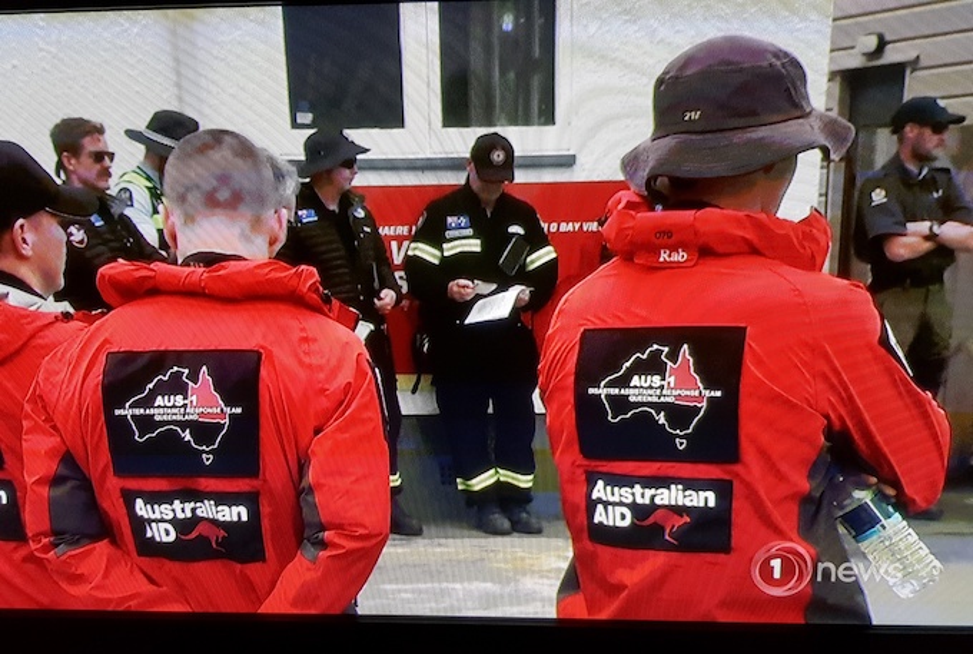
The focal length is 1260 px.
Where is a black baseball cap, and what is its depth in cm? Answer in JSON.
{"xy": [923, 113], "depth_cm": 477.5}
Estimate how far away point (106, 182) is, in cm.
503.8
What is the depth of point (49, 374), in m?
4.74
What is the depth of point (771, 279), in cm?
414.6
